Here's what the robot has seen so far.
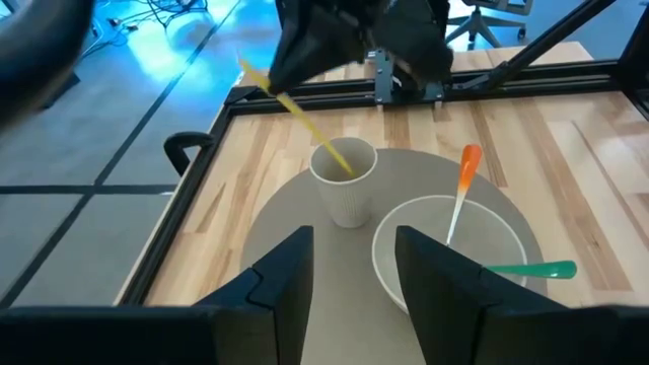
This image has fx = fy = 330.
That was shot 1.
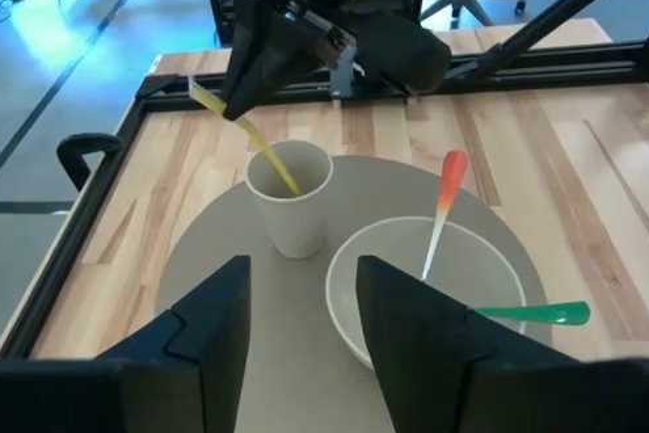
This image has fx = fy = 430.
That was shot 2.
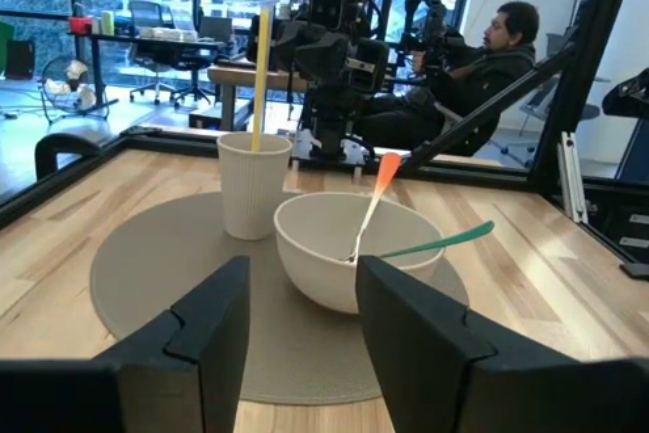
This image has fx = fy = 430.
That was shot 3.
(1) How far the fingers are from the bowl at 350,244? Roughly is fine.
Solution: Estimated at 346 mm.
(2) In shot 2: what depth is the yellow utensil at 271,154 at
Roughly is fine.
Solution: Maybe 419 mm.
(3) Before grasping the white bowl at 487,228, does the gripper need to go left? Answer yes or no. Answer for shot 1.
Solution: No
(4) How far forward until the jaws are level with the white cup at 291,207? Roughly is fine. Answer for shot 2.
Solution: 265 mm ahead.
